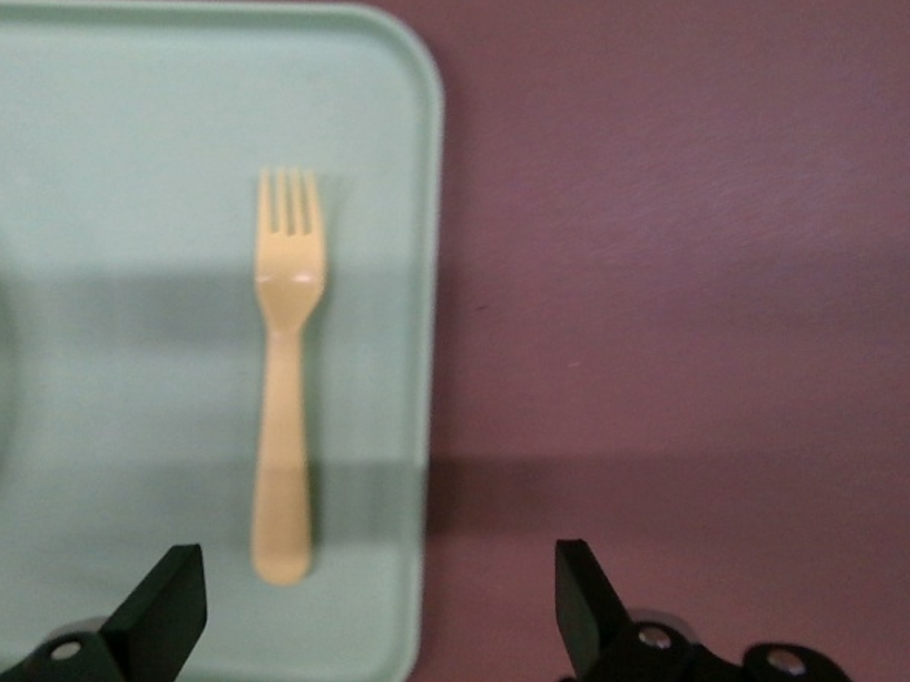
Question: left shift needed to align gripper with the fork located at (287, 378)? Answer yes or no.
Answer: yes

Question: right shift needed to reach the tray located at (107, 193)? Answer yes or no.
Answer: no

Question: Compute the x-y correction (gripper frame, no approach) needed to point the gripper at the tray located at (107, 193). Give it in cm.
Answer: It's 10.6 centimetres to the left and 10.5 centimetres up in the gripper's frame.

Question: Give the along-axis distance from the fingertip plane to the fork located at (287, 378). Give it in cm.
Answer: Approximately 6.4 centimetres.

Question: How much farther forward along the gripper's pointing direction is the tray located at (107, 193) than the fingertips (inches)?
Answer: Still 2.8 inches.

